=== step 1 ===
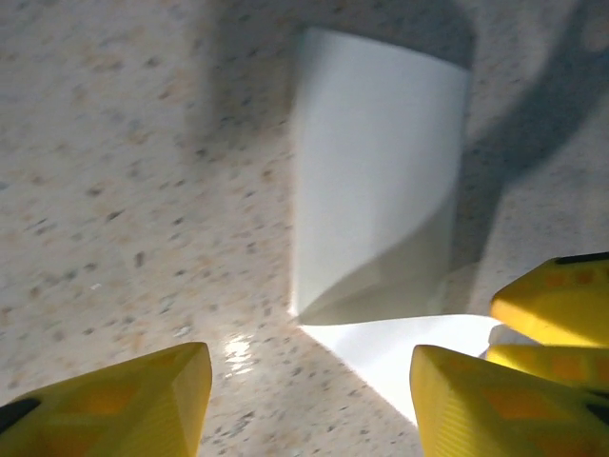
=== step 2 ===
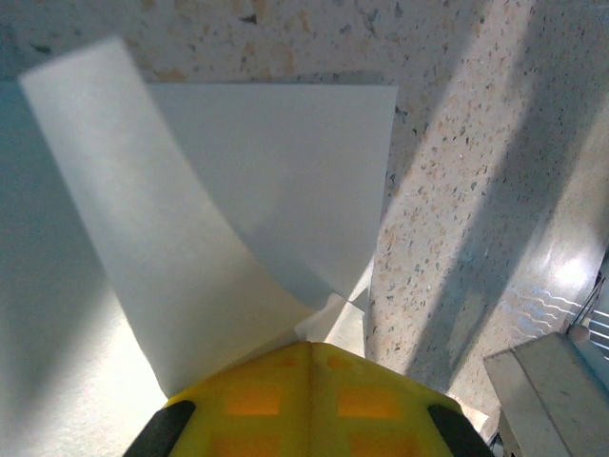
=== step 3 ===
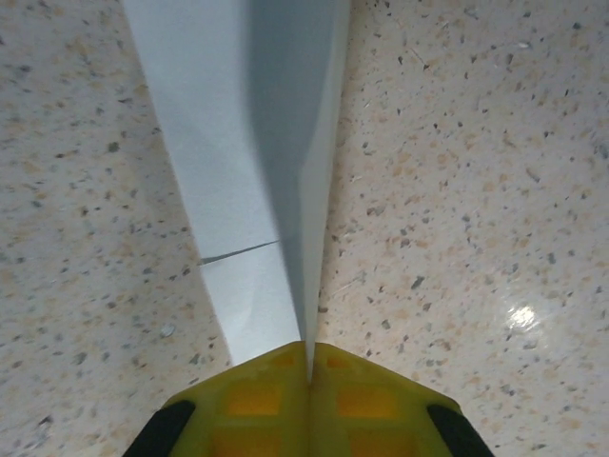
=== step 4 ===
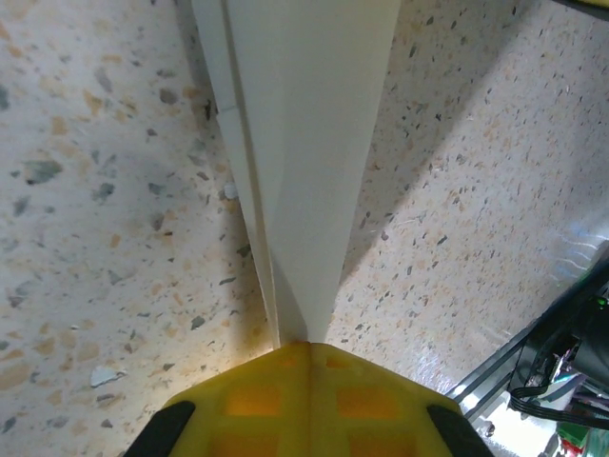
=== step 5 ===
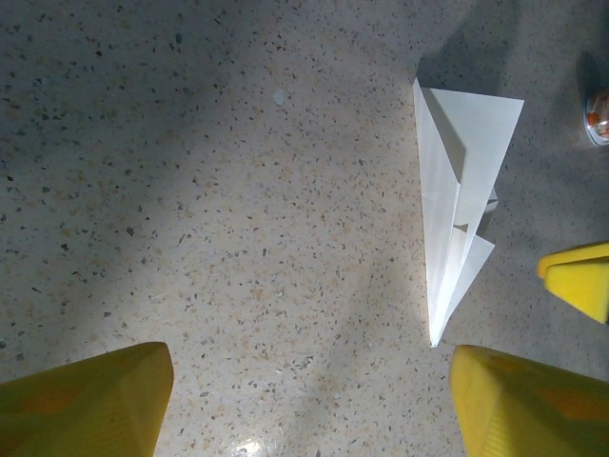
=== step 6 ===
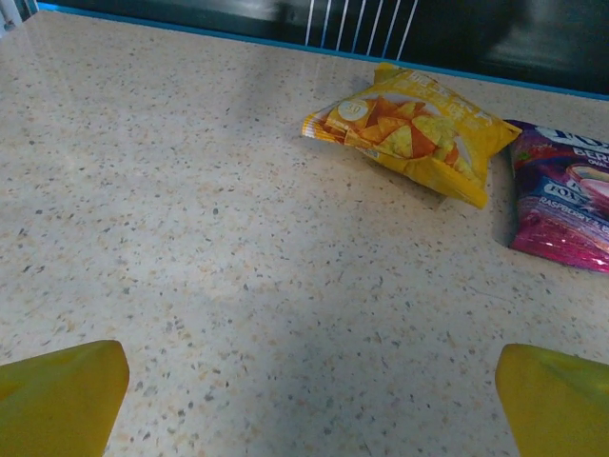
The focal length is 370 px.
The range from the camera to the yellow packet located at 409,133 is 246 millimetres.
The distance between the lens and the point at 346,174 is 272 millimetres.
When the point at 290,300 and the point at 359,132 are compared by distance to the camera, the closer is the point at 290,300.
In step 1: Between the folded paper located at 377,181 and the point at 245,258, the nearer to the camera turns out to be the point at 245,258.
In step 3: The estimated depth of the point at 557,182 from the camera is 128 millimetres.
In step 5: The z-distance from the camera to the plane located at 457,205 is 308 millimetres.
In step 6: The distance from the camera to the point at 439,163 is 231 millimetres.
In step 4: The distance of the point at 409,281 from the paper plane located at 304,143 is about 70 millimetres.
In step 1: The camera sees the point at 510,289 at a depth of 178 millimetres.
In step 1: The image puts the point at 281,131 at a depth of 124 millimetres.
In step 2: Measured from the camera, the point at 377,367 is 76 millimetres away.
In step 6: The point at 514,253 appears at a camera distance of 243 millimetres.
